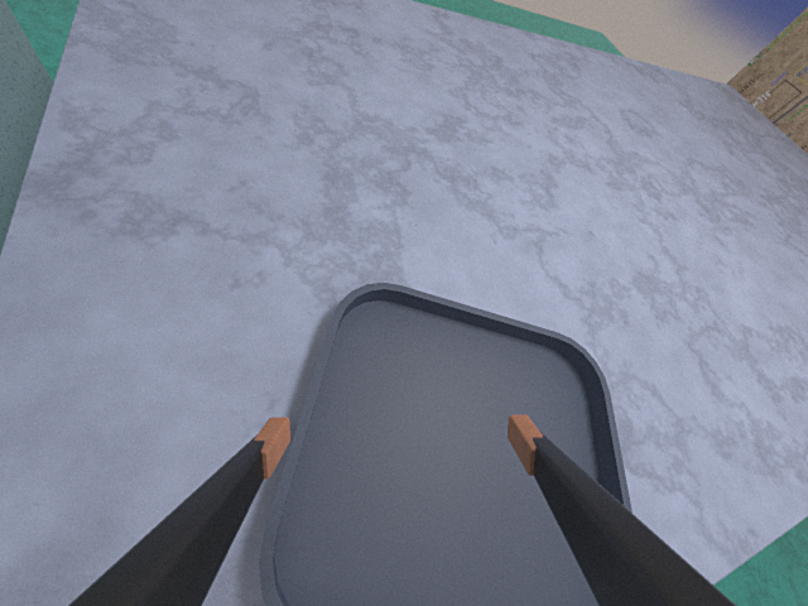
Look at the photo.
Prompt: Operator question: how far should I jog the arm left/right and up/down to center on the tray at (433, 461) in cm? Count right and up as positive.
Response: +2.7, -10.8

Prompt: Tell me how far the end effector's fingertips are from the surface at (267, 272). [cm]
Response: 23.6

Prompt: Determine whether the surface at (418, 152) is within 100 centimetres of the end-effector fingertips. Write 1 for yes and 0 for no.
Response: 1

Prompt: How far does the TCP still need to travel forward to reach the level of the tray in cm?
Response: 13.1

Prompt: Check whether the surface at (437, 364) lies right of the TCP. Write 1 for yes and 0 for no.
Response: 1

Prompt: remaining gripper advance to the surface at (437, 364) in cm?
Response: 18.3

